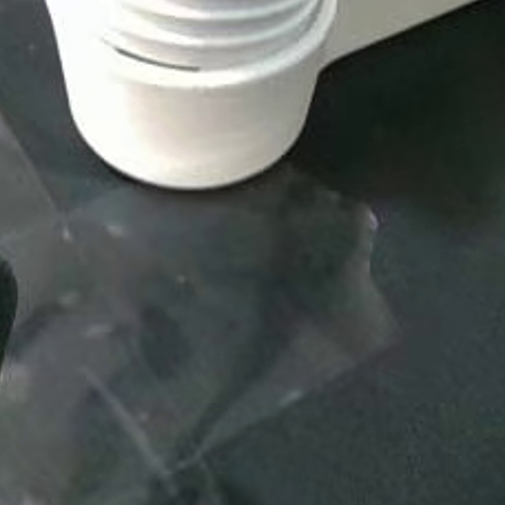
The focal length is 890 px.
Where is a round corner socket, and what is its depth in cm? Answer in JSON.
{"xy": [171, 127], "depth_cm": 15.5}
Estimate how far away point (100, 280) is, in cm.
15.9
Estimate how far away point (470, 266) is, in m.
0.17
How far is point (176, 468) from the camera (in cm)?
14.1
